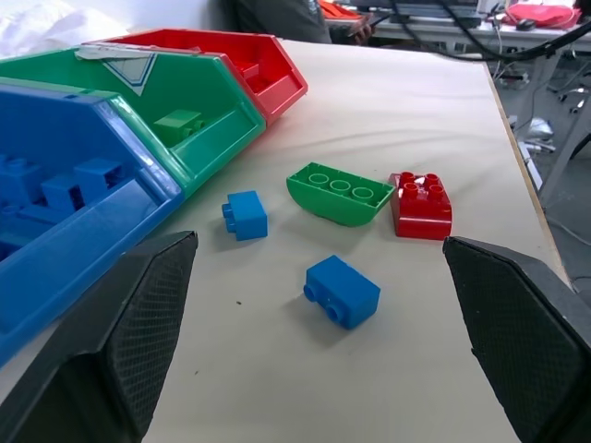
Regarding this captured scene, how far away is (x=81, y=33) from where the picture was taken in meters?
0.562

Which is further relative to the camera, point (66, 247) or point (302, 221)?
point (302, 221)

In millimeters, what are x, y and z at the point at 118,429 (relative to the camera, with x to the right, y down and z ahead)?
(-31, 36, 63)

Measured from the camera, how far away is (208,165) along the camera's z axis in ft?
0.771

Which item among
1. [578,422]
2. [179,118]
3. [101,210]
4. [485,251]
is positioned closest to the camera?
[578,422]

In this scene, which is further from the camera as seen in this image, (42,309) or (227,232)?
(227,232)

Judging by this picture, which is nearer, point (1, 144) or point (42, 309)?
point (42, 309)

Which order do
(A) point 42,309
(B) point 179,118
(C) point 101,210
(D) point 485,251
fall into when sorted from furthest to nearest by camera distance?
(B) point 179,118
(C) point 101,210
(A) point 42,309
(D) point 485,251

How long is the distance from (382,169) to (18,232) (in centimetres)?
25.0

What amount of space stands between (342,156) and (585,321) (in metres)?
0.266

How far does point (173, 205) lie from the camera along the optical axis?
20.0 centimetres

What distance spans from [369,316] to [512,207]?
0.505 feet

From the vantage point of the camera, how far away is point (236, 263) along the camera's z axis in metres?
0.204

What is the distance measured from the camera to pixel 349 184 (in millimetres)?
238

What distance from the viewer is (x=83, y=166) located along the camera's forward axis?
18.8 centimetres

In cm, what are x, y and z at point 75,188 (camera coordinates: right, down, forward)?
(-12.5, -2.0, 20.4)

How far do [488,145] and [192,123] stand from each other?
268 mm

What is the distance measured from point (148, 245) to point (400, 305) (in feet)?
0.433

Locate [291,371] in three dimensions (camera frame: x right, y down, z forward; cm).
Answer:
(-0.1, 6.1, 14.9)

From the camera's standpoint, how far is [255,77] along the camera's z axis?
0.384m

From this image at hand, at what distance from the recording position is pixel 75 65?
0.308 meters

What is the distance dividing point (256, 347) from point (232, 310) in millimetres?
25

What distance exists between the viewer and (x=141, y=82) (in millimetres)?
314
